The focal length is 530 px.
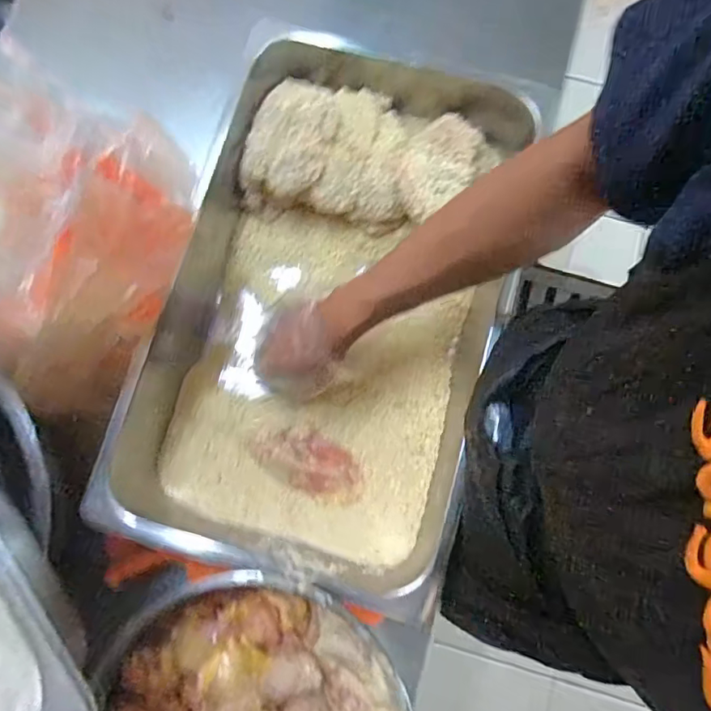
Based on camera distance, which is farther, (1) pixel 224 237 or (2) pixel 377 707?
(1) pixel 224 237

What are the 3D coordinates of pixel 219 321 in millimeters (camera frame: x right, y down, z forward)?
(-153, -38, 600)

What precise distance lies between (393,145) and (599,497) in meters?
0.404

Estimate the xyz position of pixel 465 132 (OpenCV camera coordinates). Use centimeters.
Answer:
(11.7, -23.7, 56.3)

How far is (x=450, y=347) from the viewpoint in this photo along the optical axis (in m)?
0.589

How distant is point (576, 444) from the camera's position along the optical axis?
35.8 centimetres

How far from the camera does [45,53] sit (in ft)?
2.888

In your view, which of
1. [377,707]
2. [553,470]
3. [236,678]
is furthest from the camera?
[377,707]

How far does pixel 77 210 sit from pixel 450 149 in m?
0.369

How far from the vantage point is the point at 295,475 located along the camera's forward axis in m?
0.552

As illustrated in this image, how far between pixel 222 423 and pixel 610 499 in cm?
38.7

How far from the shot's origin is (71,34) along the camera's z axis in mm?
867

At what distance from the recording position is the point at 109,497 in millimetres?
470

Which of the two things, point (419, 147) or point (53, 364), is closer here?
point (53, 364)

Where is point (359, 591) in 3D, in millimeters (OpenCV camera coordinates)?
(4, 207, 464)

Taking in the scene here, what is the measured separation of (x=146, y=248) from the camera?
1.493ft

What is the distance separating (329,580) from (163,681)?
0.532 ft

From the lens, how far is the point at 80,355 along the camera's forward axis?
47.9 cm

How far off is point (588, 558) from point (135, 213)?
0.430 m

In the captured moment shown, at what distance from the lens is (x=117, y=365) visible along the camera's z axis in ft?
1.629

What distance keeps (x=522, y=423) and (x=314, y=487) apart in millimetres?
254

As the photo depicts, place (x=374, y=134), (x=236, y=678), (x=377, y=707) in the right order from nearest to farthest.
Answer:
(x=236, y=678) → (x=377, y=707) → (x=374, y=134)

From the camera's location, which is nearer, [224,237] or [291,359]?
[291,359]
